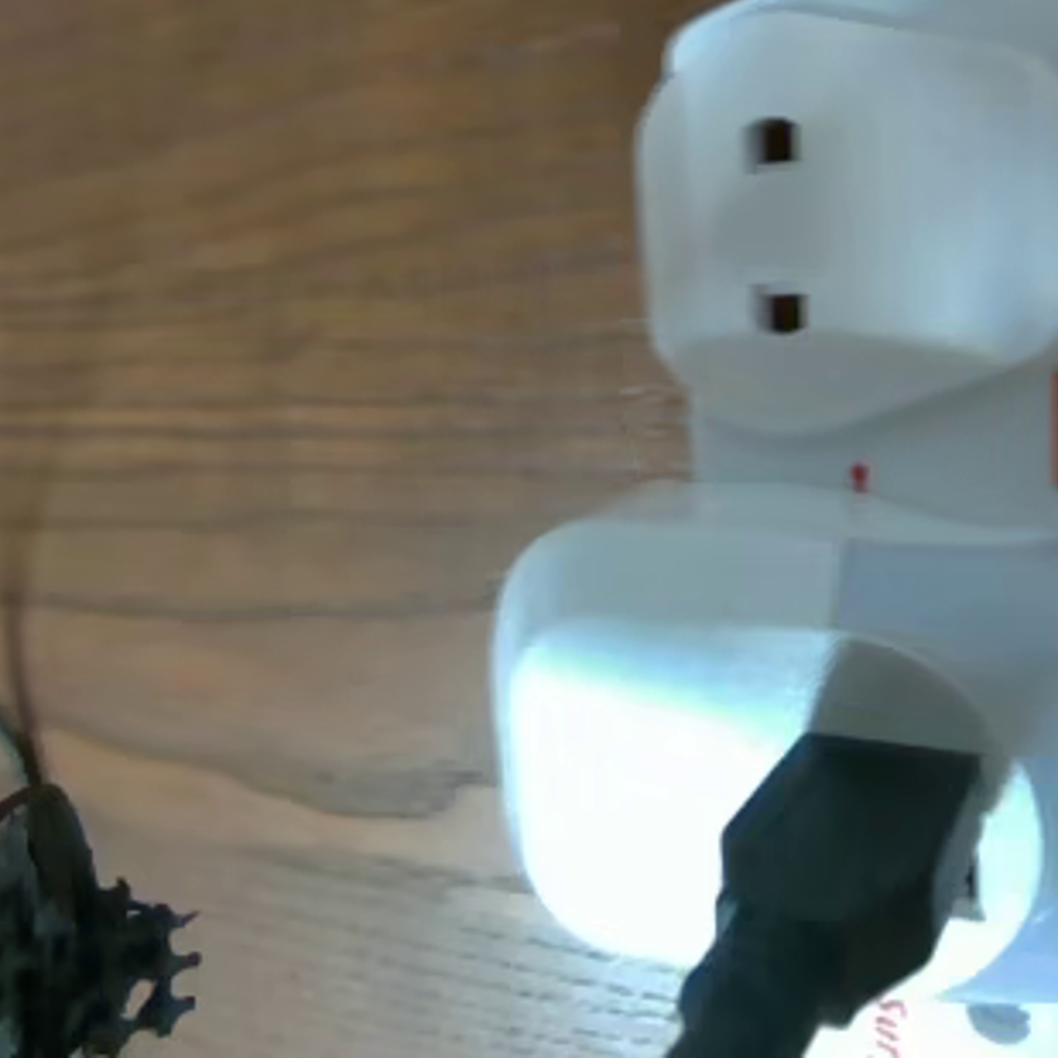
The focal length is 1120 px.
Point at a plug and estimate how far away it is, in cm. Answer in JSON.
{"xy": [850, 833], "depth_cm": 8.6}
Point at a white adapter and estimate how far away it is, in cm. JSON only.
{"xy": [967, 145], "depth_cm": 12.1}
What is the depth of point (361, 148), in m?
0.181
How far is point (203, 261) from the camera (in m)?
0.198
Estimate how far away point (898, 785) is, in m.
0.094
